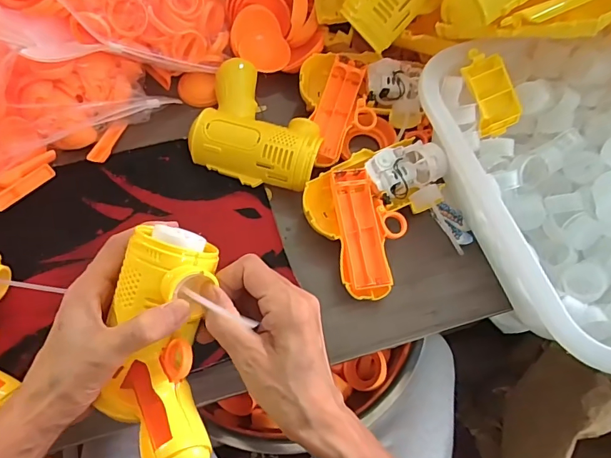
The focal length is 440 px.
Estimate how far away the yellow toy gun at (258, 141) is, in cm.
43.2
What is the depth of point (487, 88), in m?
0.374
